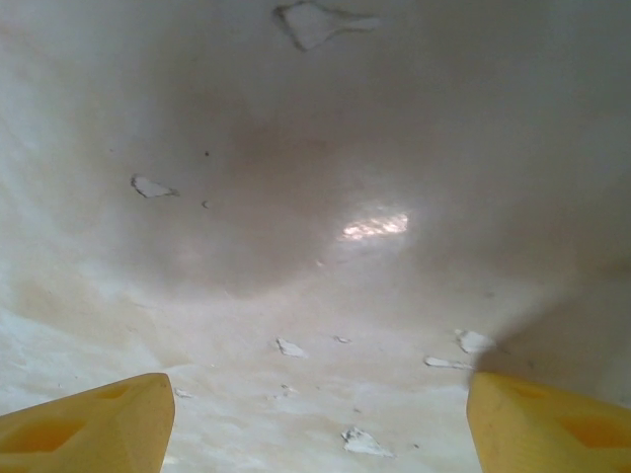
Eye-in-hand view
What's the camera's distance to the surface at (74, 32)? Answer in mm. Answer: About 77 millimeters.
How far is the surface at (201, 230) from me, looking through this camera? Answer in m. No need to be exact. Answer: About 0.09 meters.
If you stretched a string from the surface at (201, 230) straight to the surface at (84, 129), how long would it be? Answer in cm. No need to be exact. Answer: About 3 centimeters.
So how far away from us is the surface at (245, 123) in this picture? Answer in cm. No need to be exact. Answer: About 8 centimeters.
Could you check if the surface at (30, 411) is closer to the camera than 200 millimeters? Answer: Yes.
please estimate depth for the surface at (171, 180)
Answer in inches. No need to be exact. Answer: About 4 inches.
